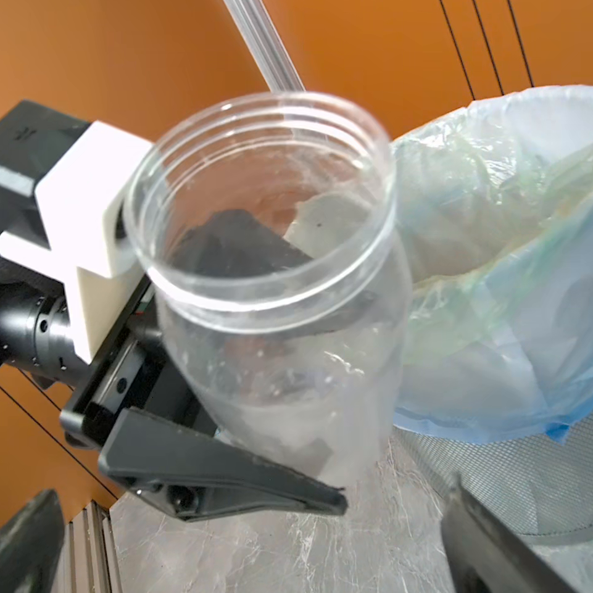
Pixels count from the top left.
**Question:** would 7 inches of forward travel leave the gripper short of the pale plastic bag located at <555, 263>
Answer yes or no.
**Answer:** No

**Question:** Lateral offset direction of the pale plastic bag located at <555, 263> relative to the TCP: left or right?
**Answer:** Right

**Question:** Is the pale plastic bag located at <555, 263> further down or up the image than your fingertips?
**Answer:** Up

